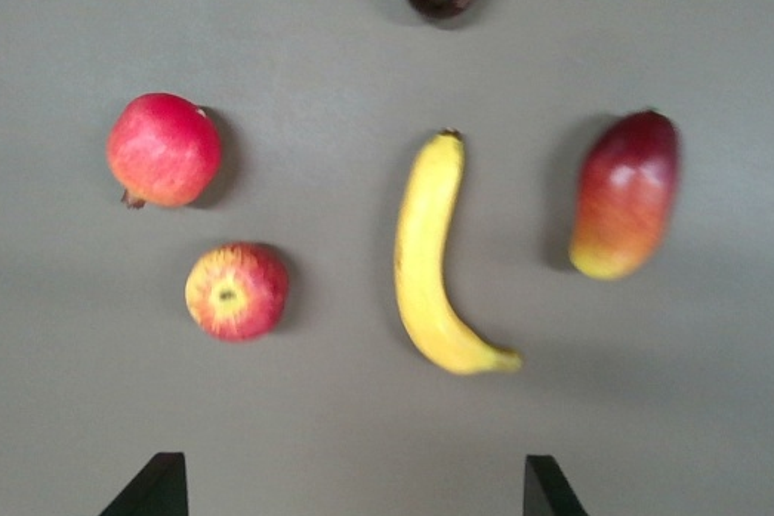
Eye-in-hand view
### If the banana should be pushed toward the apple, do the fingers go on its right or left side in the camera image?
Right.

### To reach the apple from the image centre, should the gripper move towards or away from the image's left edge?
Towards.

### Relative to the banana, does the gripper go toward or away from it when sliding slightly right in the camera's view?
Toward.

